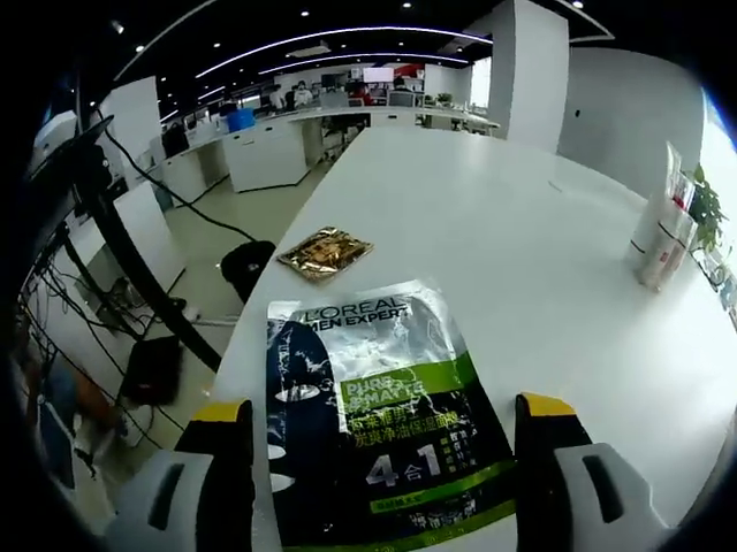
The distance from the camera to the surface at (329, 83) minus the distance to the surface at (212, 224) comes out to 71.9 inches.
Looking at the surface at (424, 453) and the surface at (228, 230), the camera sits closer to the surface at (424, 453).
From the camera's viewpoint, the farther of the surface at (238, 411) and the surface at (301, 232) is the surface at (301, 232).
The surface at (435, 464) is at a depth of 3.4 inches.
The distance from the surface at (228, 230) to the surface at (435, 464) is 85.8 inches.
